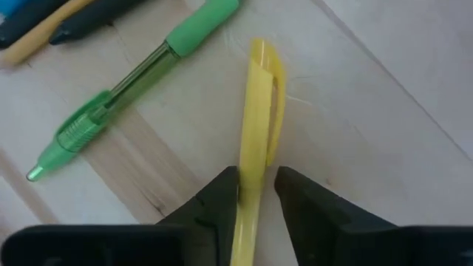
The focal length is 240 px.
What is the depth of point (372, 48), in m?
0.10
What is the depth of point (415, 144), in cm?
9.7
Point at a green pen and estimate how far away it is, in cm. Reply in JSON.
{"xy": [86, 123], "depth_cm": 10.4}
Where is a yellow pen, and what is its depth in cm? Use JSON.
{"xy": [267, 73], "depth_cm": 9.9}
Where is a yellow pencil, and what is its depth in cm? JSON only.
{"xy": [35, 39], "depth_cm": 10.6}
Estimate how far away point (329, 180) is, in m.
0.10
